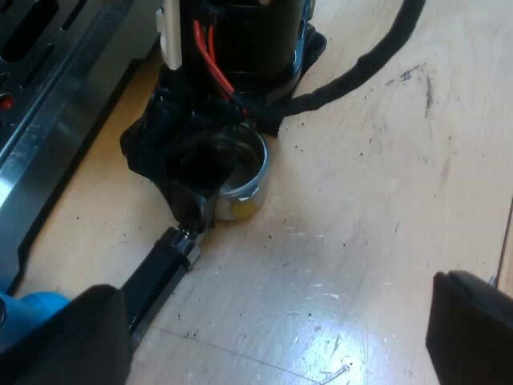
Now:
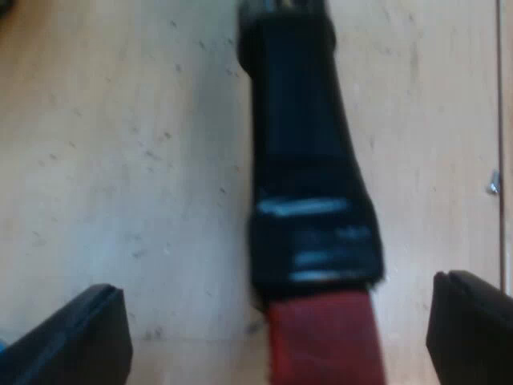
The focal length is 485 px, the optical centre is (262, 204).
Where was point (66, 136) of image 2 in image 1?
hidden
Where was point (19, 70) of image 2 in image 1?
[137, 111]
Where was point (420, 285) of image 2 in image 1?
[411, 353]
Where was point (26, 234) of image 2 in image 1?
[111, 234]
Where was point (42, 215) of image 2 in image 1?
[126, 222]
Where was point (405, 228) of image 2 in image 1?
[408, 304]
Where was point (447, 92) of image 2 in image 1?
[467, 203]
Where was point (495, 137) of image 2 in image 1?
[500, 248]
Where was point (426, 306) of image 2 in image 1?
[412, 372]
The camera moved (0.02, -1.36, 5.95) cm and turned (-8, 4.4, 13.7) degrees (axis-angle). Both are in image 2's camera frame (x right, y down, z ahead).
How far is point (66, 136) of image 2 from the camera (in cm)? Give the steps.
Match in image 1: hidden, so can't triangulate
Depth by eye ≈ 26.3 cm
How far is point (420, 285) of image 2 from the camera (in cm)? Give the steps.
Match in image 1: (411, 353)
Lens distortion: small
Corrected for the turn = (411, 353) rotated by (8, -4.4, -13.7) degrees = (389, 247)
Parallax in y = 247 - 285 = -38 px
Pixels from centre = 247 - 204 = 43 px
Depth = (focal length * move down - pixels from centre * move ahead) / parallax = (485 * (-1.36) - 43 * 5.95) / (-38) = (-659.6 - 255.85) / (-38) = -915.45 / (-38) = 24.1 cm
